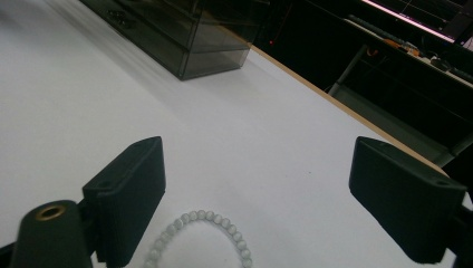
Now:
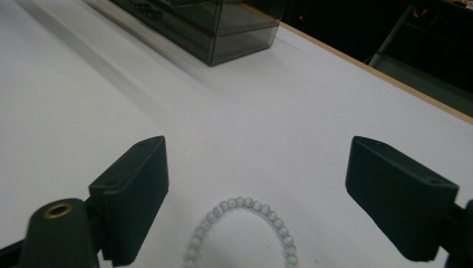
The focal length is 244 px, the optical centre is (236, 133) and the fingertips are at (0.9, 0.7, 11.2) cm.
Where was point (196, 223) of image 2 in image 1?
[156, 234]
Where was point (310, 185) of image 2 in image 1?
[270, 201]
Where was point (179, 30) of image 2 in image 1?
[153, 42]
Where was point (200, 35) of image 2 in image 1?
[174, 49]
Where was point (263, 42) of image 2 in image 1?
[234, 63]
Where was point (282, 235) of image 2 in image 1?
[240, 248]
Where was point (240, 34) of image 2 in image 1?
[213, 52]
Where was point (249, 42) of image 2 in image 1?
[221, 61]
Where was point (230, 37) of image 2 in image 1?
[203, 54]
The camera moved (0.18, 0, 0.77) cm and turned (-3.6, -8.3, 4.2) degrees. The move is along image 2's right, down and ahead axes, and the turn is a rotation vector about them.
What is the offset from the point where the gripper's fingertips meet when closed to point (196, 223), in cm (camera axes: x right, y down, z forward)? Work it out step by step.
Same point in image 1: (156, 234)
Lens distortion: small
Corrected for the turn = (156, 234) rotated by (3.6, 8.3, -4.2) degrees = (202, 217)
Shift in x = 202 − 196 = 6 px, too small to triangulate
Estimated depth ≈ 13.9 cm
Right of the camera = (x − centre x) × depth ÷ focal length = (196 − 236) × 13.9 ÷ 244 = -2.3 cm
Down from the camera = (y − centre y) × depth ÷ focal length = (223 − 133) × 13.9 ÷ 244 = 5.1 cm
From the fingertips = (right, down, depth) − fingertips = (-2.3, 5.1, 13.9) − (0.9, 0.7, 11.2) = (-3.2, 4.4, 2.7) cm
Would closing now pinch that exact spot? no
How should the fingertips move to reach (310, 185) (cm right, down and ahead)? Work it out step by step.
Same point in image 1: (270, 201)
Lens distortion: small
Corrected for the turn = (270, 201) rotated by (3.6, 8.3, -4.2) degrees = (311, 183)
Shift in y = 183 − 185 = -2 px, too small to triangulate
Estimated depth ≈ 18.2 cm
Right of the camera = (x − centre x) × depth ÷ focal length = (310 − 236) × 18.2 ÷ 244 = 5.5 cm
Down from the camera = (y − centre y) × depth ÷ focal length = (185 − 133) × 18.2 ÷ 244 = 3.9 cm
From the fingertips = (right, down, depth) − fingertips = (5.5, 3.9, 18.2) − (0.9, 0.7, 11.2) = (4.6, 3.2, 7.0) cm
Would closing now pinch that exact spot? no
